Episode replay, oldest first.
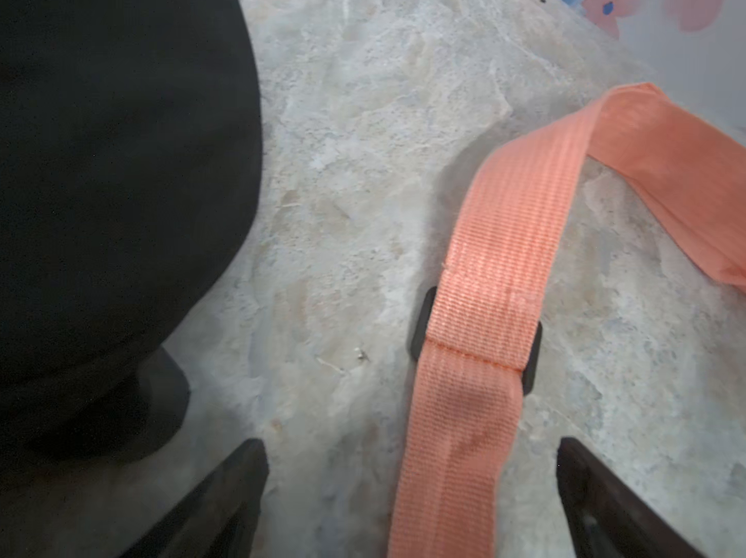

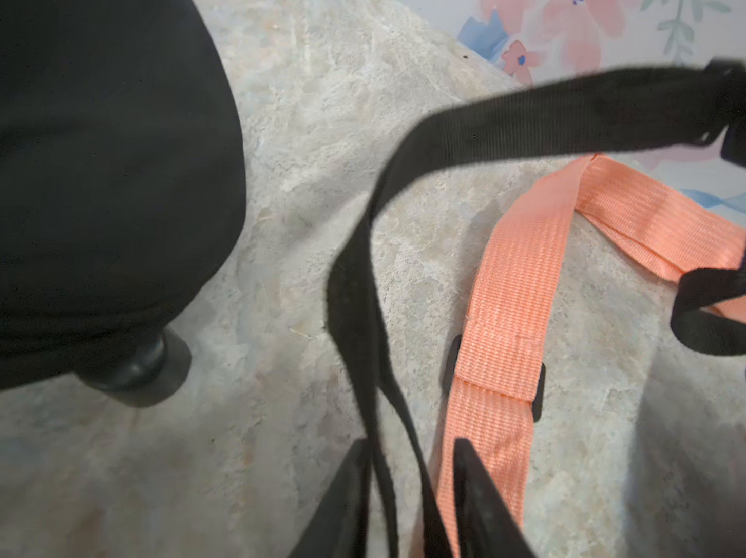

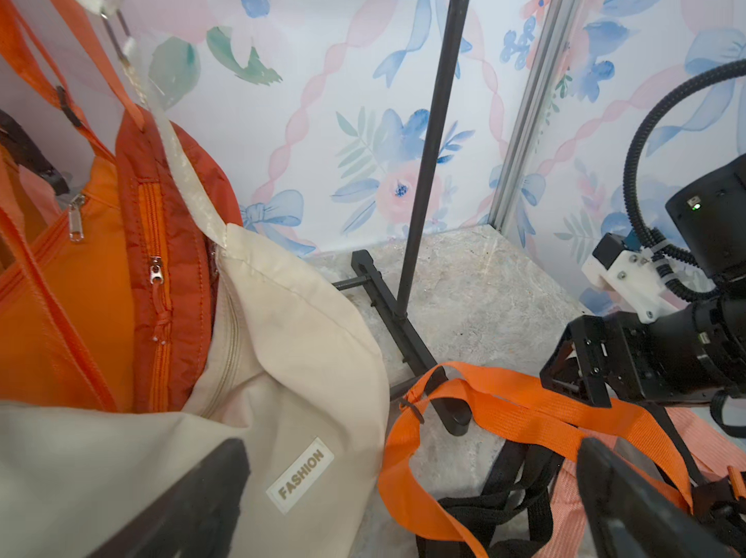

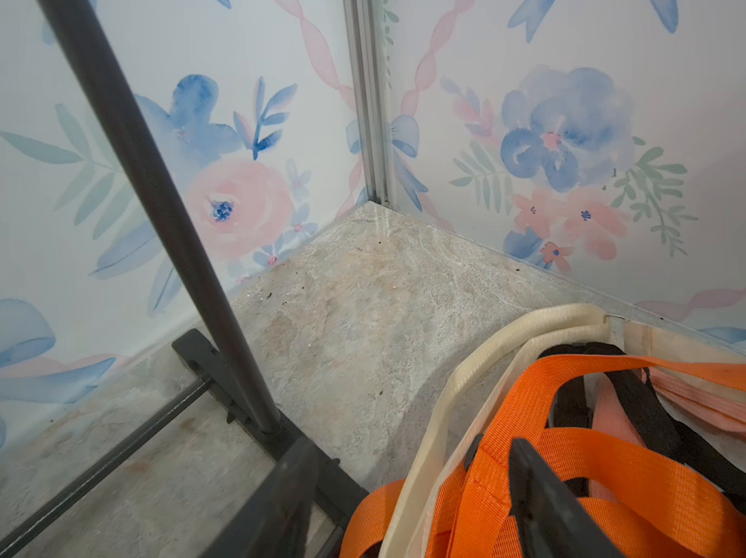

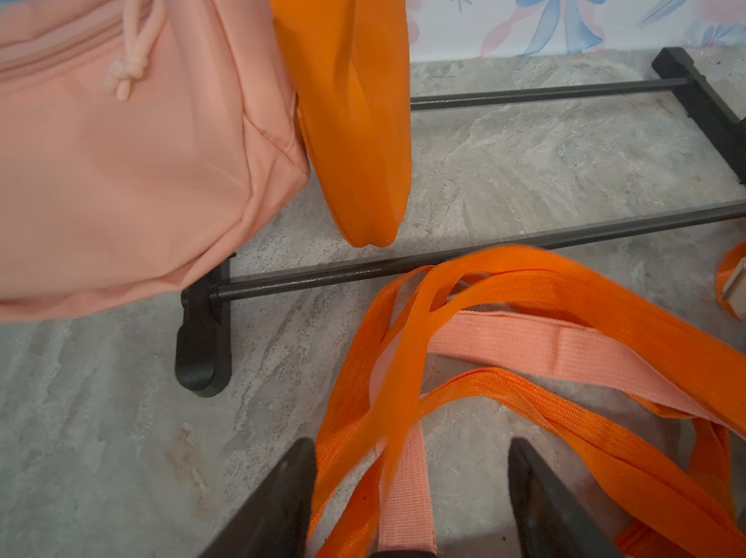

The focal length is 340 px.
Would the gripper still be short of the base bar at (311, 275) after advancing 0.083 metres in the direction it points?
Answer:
yes
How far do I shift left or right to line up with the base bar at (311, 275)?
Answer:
0.083 metres left
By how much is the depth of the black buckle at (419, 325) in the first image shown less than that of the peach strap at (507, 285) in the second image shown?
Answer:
0.040 metres
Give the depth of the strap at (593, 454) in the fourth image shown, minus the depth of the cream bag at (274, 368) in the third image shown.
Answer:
-0.062 metres
